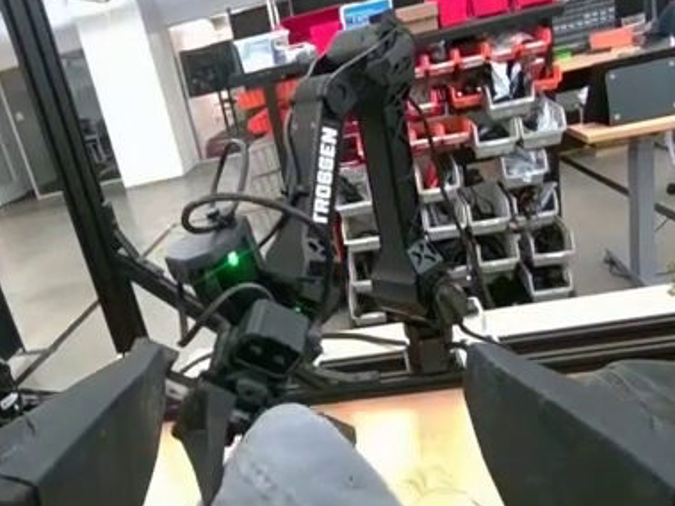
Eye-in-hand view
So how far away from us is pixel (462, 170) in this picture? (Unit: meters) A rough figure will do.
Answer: Close to 2.38 meters.
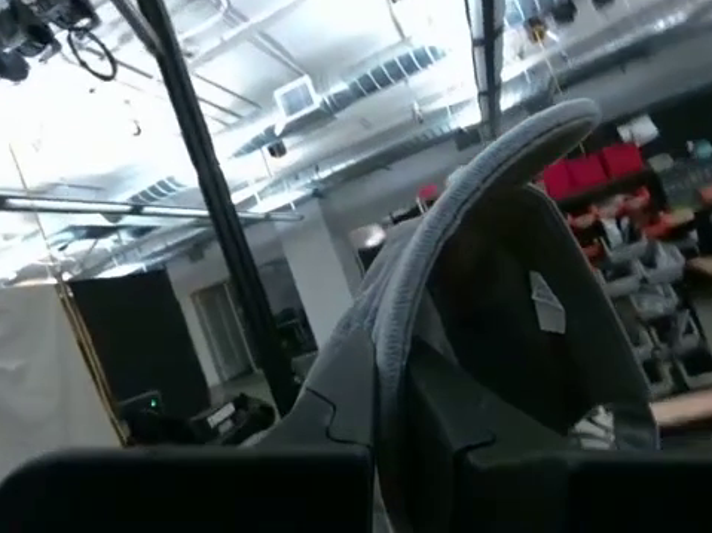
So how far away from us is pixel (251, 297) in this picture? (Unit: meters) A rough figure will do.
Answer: Close to 0.76 meters.
